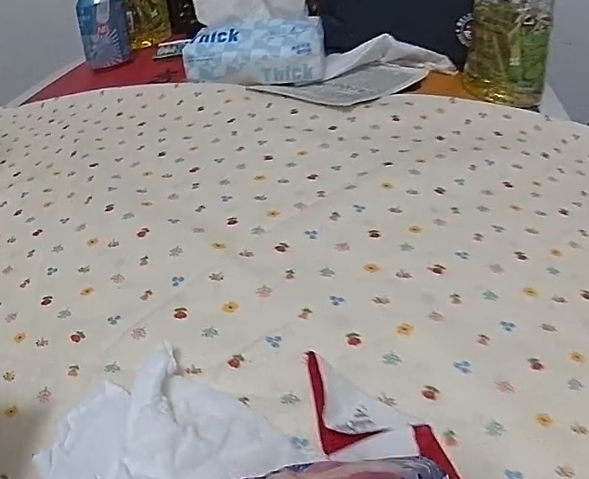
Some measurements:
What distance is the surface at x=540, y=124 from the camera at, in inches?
17.8 in
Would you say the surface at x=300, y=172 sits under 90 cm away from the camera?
Yes
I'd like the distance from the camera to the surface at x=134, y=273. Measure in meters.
0.300 m
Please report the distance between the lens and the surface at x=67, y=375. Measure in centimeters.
23.8 cm
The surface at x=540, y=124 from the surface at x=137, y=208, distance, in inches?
14.0 in
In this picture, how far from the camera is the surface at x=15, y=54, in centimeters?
106.9 cm
